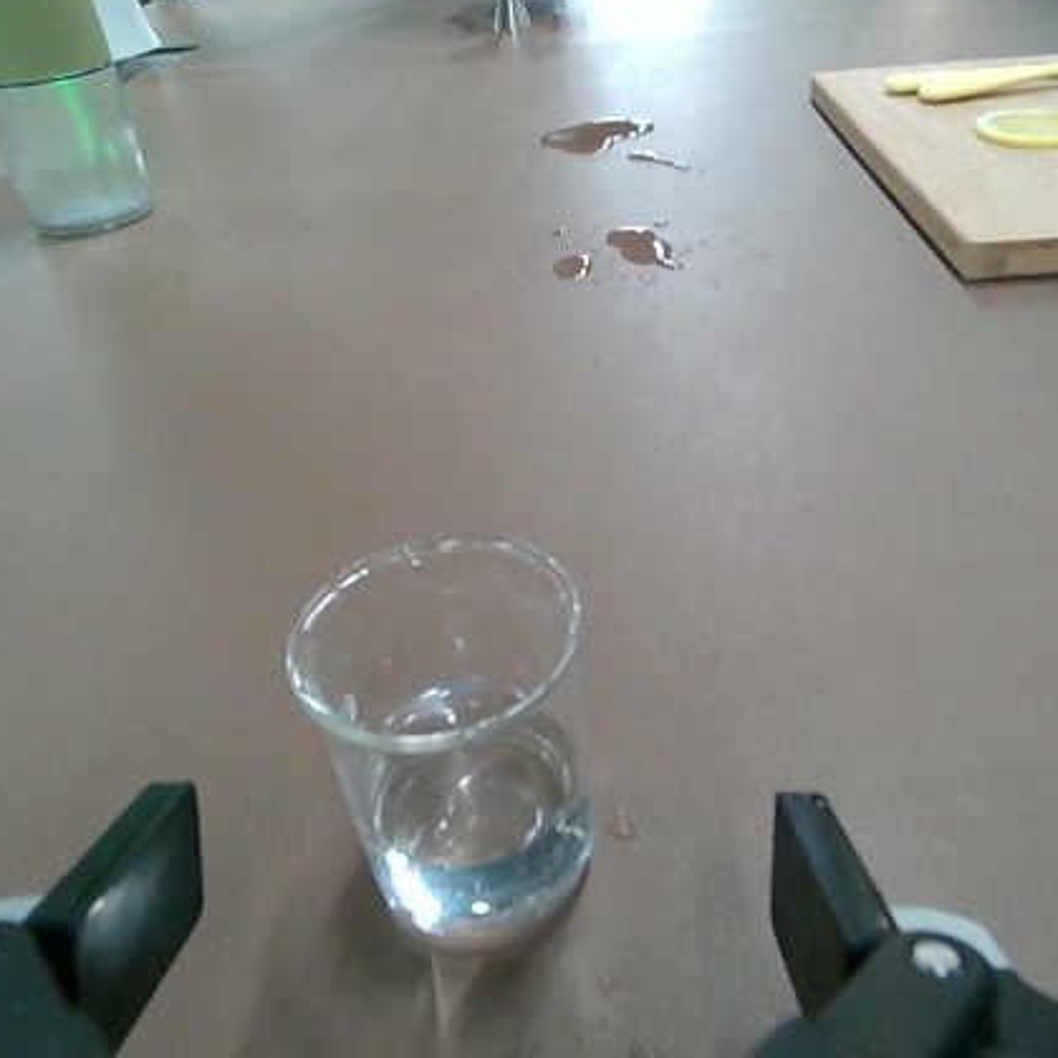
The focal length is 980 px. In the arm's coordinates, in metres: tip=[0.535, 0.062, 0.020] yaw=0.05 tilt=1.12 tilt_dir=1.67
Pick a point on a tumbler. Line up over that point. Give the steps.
Tumbler: at (448, 738)
Spot straight below the gripper: (512, 901)
Offset right in the picture ≈ -0.010 m
Offset up in the picture ≈ 0.020 m
Picture right, in the arm's axes = (cos(yaw), sin(yaw)) = (cos(0.05), sin(0.05)) = (0.999, 0.050)
Picture up, in the arm's axes = (-sin(yaw), cos(yaw)) = (-0.050, 0.999)
Move = offset right * picture right + offset up * picture up = -0.010 * (0.999, 0.050) + 0.020 * (-0.050, 0.999) = (-0.011, 0.019) m
New position = tip + move = (0.535, 0.062) + (-0.011, 0.019) = (0.524, 0.081) m
Distance to move = sqrt((-0.011)^2 + 0.019^2) = 0.022 m
Lined up already (within 0.02 m)? 0.022 >= 0.02, so no
